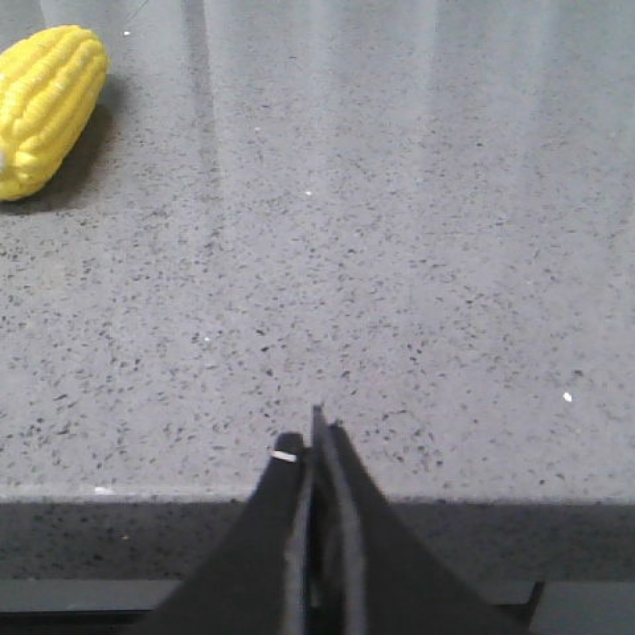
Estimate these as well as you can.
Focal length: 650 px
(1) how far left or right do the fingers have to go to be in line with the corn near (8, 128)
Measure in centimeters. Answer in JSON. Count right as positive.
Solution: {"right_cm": -12.1}
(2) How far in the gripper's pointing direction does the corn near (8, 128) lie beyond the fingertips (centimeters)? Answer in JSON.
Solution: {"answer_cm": 17.0}
